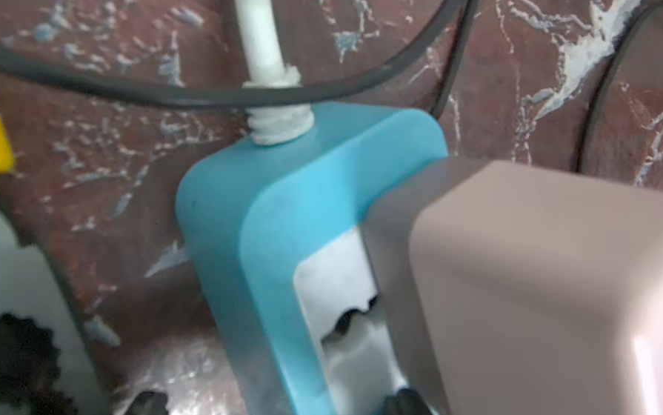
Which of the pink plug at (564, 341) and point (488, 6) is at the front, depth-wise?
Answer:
pink plug at (564, 341)
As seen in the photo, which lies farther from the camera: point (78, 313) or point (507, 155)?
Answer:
point (507, 155)
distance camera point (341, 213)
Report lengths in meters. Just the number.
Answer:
0.090
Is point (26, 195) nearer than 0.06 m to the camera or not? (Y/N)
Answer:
N
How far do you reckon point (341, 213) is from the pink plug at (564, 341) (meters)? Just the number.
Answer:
0.038
